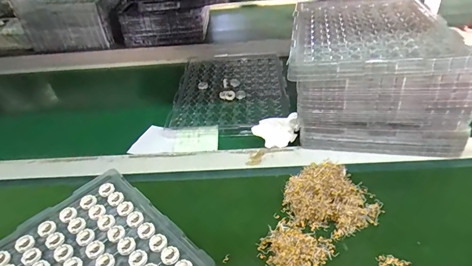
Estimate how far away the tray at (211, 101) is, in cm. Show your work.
Opposite edges: (166, 119), (289, 112)
Physical size ≈ 29.7 cm
Size in pixels = √((289 - 166)² + (119 - 112)²) = 123 px
Focal length ≈ 320 px
Distance = focal length × physical size / size in pixels = 320 × 29.7 / 123 = 77.3 cm
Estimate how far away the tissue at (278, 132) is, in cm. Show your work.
Opposite edges: (252, 133), (299, 123)
Physical size ≈ 8.9 cm
Size in pixels = √((299 - 252)² + (133 - 123)²) = 48 px
Distance = focal length × physical size / size in pixels = 320 × 8.9 / 48 = 59.3 cm
